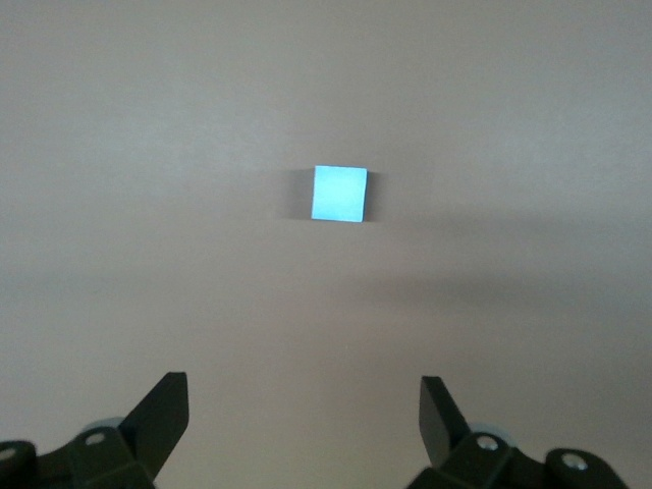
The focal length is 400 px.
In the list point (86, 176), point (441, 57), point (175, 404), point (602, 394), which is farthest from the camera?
point (602, 394)

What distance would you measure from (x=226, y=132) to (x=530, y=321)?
1.553 feet

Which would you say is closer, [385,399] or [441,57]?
[441,57]

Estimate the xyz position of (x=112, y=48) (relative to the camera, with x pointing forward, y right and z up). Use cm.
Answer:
(48.5, -26.9, 24.9)

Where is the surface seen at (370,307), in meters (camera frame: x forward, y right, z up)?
(0.534, 0.056, -0.079)

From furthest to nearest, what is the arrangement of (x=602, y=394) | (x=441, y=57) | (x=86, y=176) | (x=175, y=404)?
(x=602, y=394)
(x=86, y=176)
(x=441, y=57)
(x=175, y=404)

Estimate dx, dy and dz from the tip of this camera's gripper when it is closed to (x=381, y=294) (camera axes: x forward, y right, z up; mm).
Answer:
(367, 81, 0)

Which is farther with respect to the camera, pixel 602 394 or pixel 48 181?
pixel 602 394

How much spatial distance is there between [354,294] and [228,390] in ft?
0.741

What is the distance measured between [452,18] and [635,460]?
65.5 cm

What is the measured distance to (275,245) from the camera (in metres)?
0.522

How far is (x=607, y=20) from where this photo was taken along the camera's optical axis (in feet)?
1.544

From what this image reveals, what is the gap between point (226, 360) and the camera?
0.550 m

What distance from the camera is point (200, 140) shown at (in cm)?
50.2

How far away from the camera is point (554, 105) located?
0.487 m

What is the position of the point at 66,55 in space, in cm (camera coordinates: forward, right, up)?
(48.7, -32.7, 24.1)

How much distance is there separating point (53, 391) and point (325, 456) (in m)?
0.403

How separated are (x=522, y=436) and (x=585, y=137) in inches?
16.46

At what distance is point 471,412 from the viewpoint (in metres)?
0.556

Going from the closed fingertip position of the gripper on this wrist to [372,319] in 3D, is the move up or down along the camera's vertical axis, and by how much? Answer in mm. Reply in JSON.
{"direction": "down", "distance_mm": 33}

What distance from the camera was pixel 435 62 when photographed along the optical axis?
0.481m

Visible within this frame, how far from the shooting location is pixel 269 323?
21.27 inches

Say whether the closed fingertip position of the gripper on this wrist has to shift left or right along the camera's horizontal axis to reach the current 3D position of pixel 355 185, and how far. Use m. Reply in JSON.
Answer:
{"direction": "right", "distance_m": 0.040}

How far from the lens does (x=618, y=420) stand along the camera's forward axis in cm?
55.4

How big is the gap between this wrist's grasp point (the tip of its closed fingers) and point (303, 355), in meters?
0.393

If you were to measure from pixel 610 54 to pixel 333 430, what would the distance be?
0.607m

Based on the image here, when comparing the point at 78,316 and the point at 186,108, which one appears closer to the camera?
the point at 186,108
